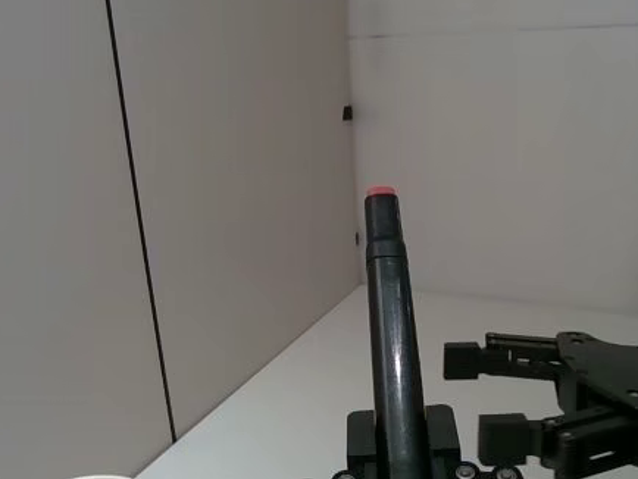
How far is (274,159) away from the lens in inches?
24.57

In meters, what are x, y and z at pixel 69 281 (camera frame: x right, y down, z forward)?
(-0.169, 0.029, 0.414)

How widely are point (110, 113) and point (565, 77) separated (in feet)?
1.604

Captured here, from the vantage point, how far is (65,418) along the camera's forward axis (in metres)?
0.420

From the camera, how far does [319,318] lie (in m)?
0.753

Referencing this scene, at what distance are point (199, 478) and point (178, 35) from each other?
1.168 ft

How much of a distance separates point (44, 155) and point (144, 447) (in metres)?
0.249

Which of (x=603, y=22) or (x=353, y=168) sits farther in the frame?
(x=353, y=168)

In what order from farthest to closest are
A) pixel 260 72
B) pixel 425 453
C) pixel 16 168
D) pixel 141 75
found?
pixel 260 72
pixel 141 75
pixel 16 168
pixel 425 453

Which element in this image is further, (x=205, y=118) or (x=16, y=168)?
(x=205, y=118)

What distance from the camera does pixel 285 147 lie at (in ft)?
2.108

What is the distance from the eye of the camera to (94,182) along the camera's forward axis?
1.400 ft

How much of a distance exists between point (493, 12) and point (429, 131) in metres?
0.160

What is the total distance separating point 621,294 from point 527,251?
0.124m

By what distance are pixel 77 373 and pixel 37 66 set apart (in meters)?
0.208

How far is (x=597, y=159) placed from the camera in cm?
64.8

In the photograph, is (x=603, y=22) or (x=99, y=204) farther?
(x=603, y=22)

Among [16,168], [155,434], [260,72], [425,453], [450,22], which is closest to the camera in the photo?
[425,453]

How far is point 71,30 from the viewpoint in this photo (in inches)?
15.70

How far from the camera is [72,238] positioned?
0.414 metres

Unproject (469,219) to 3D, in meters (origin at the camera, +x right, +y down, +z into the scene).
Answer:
(0.196, -0.026, 0.737)

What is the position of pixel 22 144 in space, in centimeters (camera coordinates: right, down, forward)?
(-18.2, -5.9, 37.6)

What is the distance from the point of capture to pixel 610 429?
21.2 cm
